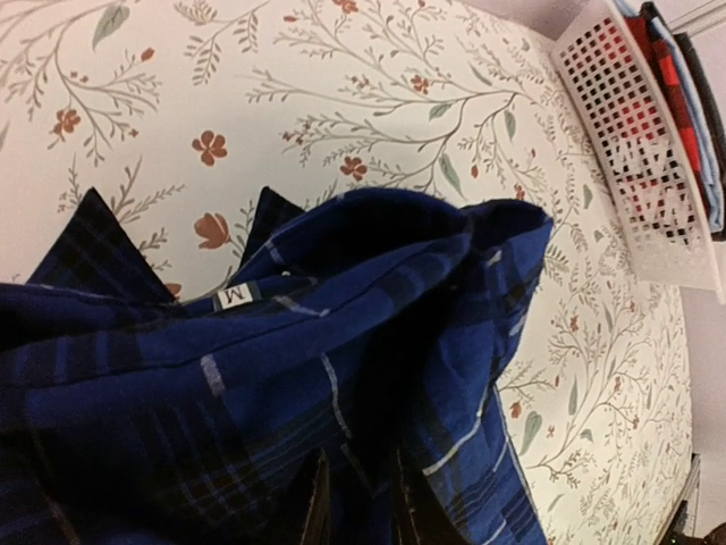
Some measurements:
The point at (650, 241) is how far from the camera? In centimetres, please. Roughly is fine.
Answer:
Approx. 32 cm
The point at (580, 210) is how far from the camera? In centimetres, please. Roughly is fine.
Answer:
Approx. 31 cm
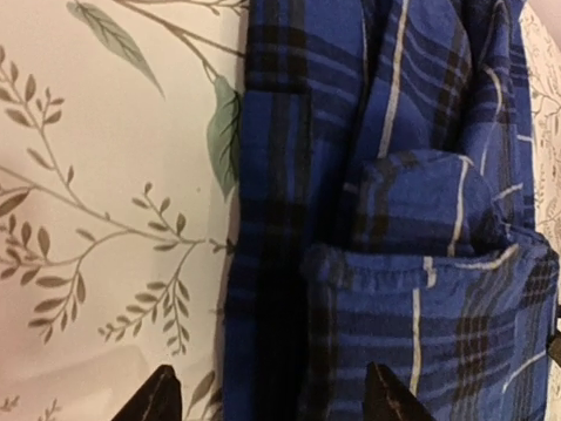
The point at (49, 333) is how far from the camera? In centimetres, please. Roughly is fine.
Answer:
Approx. 10 cm
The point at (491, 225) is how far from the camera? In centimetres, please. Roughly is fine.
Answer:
Approx. 17 cm
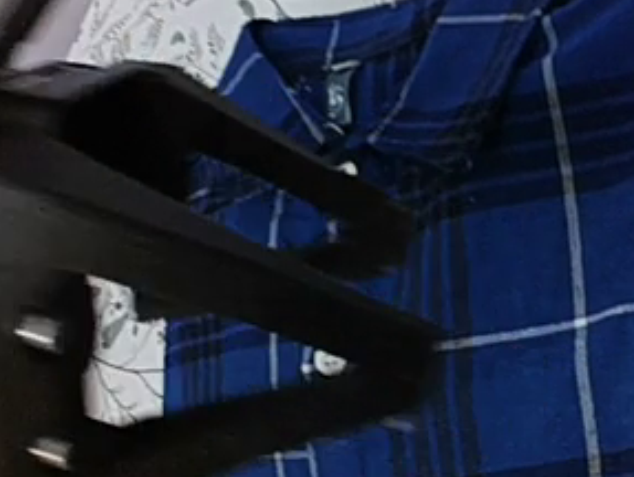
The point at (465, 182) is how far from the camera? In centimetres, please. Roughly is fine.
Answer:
Approx. 26 cm
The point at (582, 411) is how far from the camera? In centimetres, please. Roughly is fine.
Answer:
Approx. 21 cm
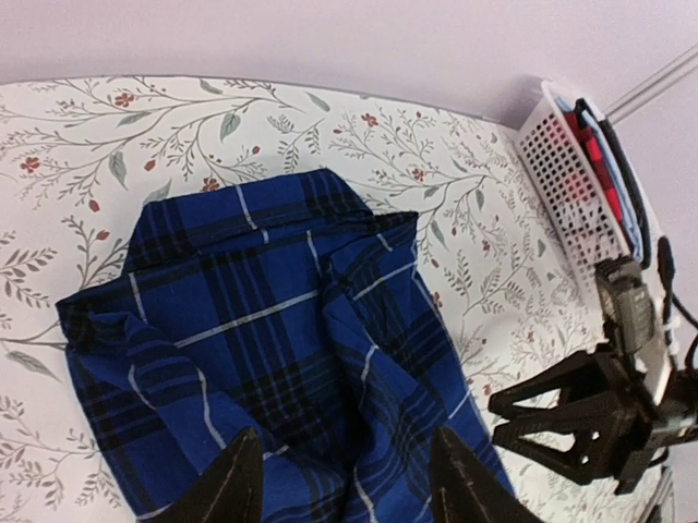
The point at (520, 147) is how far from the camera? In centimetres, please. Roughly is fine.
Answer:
Approx. 48 cm
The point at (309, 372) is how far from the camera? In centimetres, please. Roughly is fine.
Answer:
Approx. 23 cm
